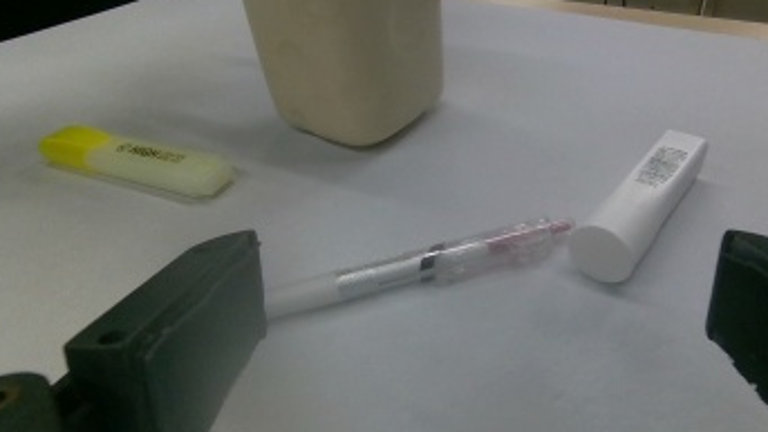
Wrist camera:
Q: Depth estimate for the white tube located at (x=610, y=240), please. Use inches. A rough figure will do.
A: roughly 7in
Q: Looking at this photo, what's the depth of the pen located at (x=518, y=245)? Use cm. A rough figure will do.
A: roughly 19cm
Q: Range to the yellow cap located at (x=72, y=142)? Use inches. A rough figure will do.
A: roughly 10in
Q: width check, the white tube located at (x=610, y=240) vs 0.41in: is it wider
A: yep
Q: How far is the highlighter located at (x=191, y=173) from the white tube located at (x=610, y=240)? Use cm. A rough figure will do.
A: roughly 19cm
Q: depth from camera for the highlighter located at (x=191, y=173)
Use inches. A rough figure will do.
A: roughly 9in
